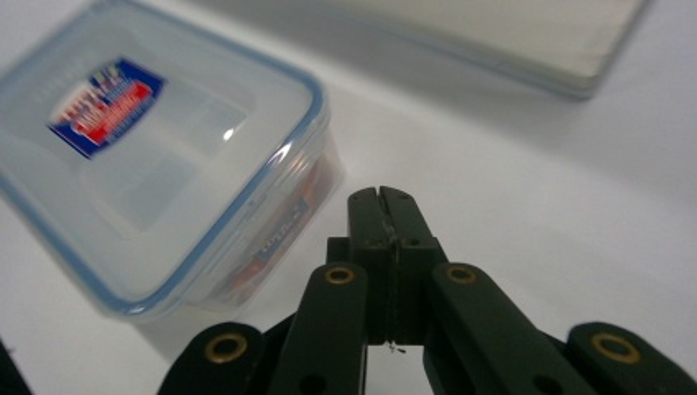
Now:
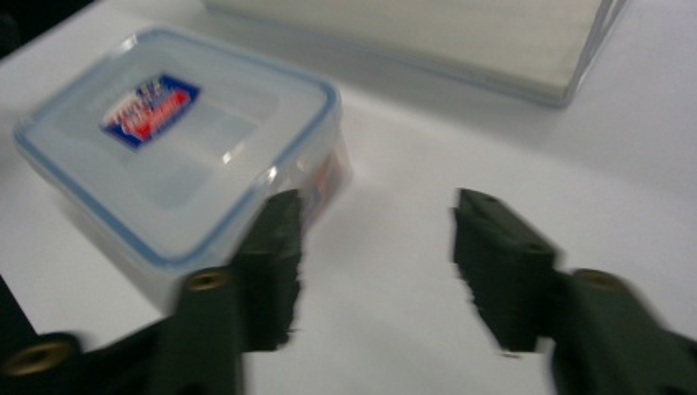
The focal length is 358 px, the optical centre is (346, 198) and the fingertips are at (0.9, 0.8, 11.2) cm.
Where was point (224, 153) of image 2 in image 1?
[196, 161]
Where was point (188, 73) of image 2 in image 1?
[150, 58]
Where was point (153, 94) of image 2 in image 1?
[110, 85]
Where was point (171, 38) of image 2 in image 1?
[132, 9]
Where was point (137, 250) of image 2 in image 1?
[91, 288]
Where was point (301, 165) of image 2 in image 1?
[284, 179]
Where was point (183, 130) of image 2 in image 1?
[145, 132]
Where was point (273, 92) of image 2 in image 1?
[250, 88]
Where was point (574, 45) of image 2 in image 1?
[603, 25]
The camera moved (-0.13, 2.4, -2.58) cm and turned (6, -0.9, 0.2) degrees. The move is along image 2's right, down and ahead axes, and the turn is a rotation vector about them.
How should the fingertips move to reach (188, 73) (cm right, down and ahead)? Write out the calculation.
In image 1: (150, 58)
Lens distortion: small
With the camera's turn undone = (150, 58) rotated by (-6, 0.9, -0.2) degrees = (163, 101)
Disparity in y = 101 - 73 = 28 px
Pixels from centre = 101 - 198 = -97 px
Depth = (focal length * move down - pixels from centre * move ahead) / disparity = (358 * 2.4 - (-97) * (-2.58)) / 28 = (859.2 - 250.26) / 28 = 608.94 / 28 = 21.7 cm
Right of the camera = (x - centre x) * depth / focal length = (188 - 346) * 21.7 / 358 = -9.6 cm
Down from the camera = (y - centre y) * depth / focal length = (73 - 198) * 21.7 / 358 = -7.6 cm
Offset = (right, down, depth) - fingertips = (-9.6, -7.6, 21.7) - (0.9, 0.8, 11.2) = (-10.5, -8.4, 10.5) cm
Is that point where the fingertips would close? no
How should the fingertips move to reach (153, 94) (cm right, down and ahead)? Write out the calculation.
In image 1: (110, 85)
Lens distortion: small
With the camera's turn undone = (110, 85) rotated by (-6, 0.9, -0.2) degrees = (124, 127)
Disparity in y = 127 - 94 = 33 px
Pixels from centre = 127 - 198 = -71 px
Depth = (focal length * move down - pixels from centre * move ahead) / disparity = (358 * 2.4 - (-71) * (-2.58)) / 33 = (859.2 - 183.18) / 33 = 676.02 / 33 = 20.5 cm
Right of the camera ≈ -11.2 cm
Down from the camera ≈ -6.0 cm
Offset = (right, down, depth) - fingertips = (-11.2, -6.0, 20.5) - (0.9, 0.8, 11.2) = (-12.1, -6.8, 9.3) cm
Is that point where the fingertips would close? no
